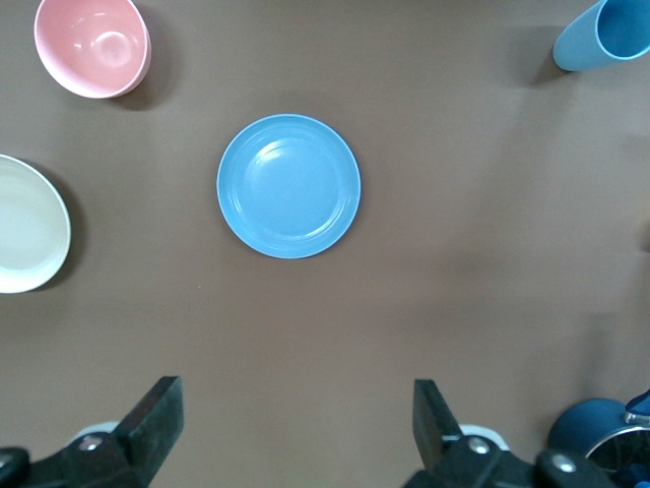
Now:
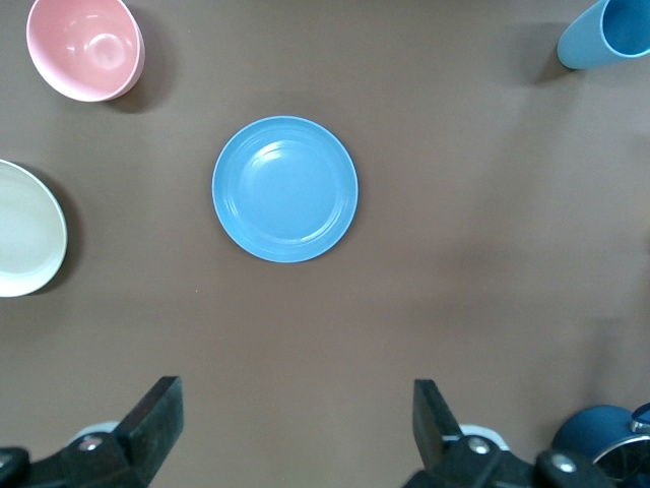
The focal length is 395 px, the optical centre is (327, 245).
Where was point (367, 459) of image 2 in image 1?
[367, 453]
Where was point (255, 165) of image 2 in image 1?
[259, 162]
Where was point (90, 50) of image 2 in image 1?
[97, 47]
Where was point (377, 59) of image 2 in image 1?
[379, 59]
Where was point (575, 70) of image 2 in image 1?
[570, 72]
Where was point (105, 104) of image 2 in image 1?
[110, 101]
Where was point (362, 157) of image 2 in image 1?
[364, 155]
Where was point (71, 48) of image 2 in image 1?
[78, 45]
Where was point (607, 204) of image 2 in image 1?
[601, 202]
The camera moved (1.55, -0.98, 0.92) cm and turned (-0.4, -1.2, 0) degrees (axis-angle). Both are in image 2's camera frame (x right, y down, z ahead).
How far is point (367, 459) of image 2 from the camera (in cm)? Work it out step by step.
In image 1: (367, 453)
Lens distortion: small
With the camera's turn undone = (367, 453) rotated by (0.4, 1.2, 0) degrees = (375, 450)
Shift in y = 450 - 459 = -9 px, too small to triangulate
Depth ≈ 64.6 cm
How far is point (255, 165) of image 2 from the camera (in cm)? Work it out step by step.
In image 1: (259, 162)
Lens distortion: small
With the camera's turn undone = (259, 162) rotated by (0.4, 1.2, 0) degrees = (267, 159)
Shift in x = 267 - 255 = 12 px
Pixels from centre = 267 - 327 = -60 px
Depth = (focal length · move right - pixels from centre · move ahead) / shift = (395 · 1.55 - (-60) · 0.92) / 12 = (612.25 - (-55.2)) / 12 = 667.45 / 12 = 55.6 cm
